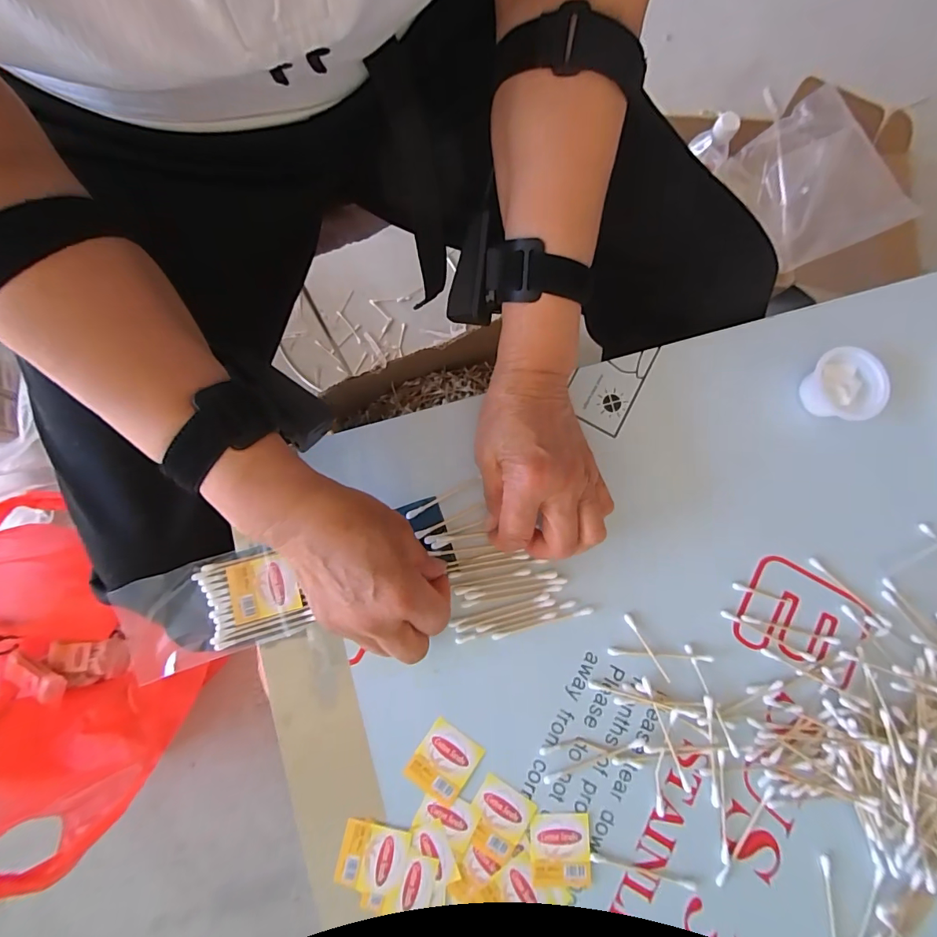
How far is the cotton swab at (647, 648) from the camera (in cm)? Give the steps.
Edge pixels: (625, 613), (670, 682)
True span: about 5.8 cm
Span in pixels = sqrt((670 - 625)^2 + (682 - 613)^2) = 82 px
Focal length: about 450 px
Distance = focal length * true span / span in pixels = 450 * 5.8 / 82 = 31.8 cm
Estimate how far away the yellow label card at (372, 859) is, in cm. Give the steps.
Edge pixels: (378, 822), (361, 892)
True span: about 4.7 cm
Span in pixels = sqrt((378 - 361)^2 + (892 - 822)^2) = 72 px
Distance = focal length * true span / span in pixels = 450 * 4.7 / 72 = 29.4 cm
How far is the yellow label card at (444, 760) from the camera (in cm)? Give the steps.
Edge pixels: (463, 733), (423, 792)
True span: about 4.8 cm
Span in pixels = sqrt((463 - 423)^2 + (792 - 733)^2) = 71 px
Distance = focal length * true span / span in pixels = 450 * 4.8 / 71 = 30.4 cm
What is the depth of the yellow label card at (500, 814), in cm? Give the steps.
Edge pixels: (522, 794), (483, 855)
True span: about 4.9 cm
Span in pixels = sqrt((522 - 483)^2 + (855 - 794)^2) = 72 px
Distance = focal length * true span / span in pixels = 450 * 4.9 / 72 = 30.6 cm
